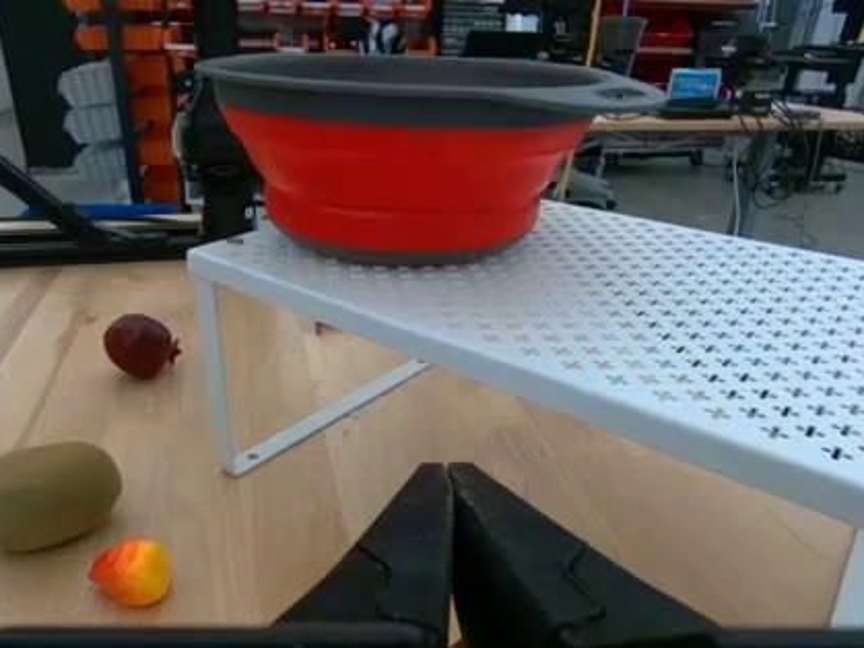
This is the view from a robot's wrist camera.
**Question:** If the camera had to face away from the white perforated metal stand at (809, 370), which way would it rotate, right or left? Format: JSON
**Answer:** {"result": "left"}

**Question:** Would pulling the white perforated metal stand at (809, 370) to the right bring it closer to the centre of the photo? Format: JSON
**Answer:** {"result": "no"}

